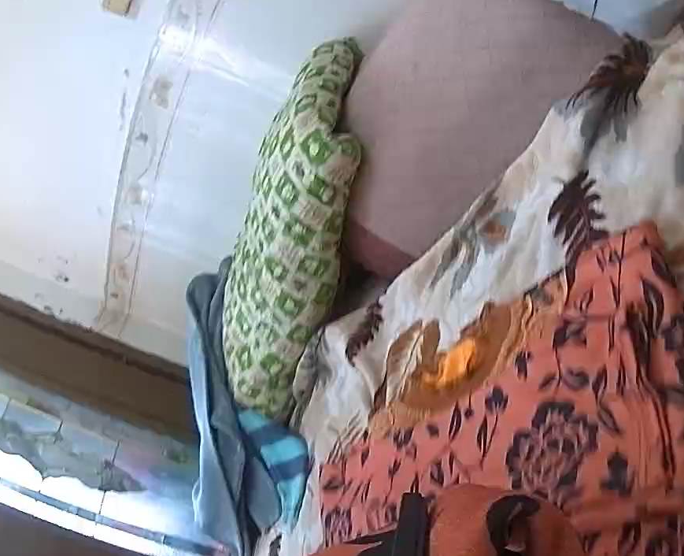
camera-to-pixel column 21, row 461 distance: 107.9 centimeters
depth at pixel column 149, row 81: 92.4 centimeters
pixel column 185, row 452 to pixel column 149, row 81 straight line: 101.1 centimeters
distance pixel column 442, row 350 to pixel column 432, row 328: 4.7 centimeters
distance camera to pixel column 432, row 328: 54.7 centimeters
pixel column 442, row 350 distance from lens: 50.4 centimeters
